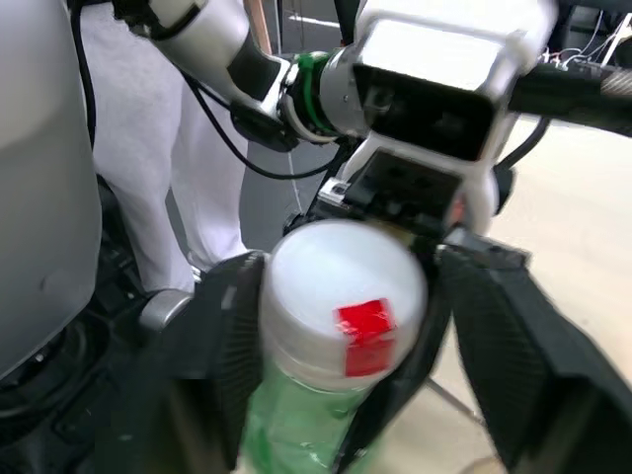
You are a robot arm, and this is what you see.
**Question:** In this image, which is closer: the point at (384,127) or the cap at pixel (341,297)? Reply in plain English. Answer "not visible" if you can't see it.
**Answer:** The cap at pixel (341,297), by the look of it.

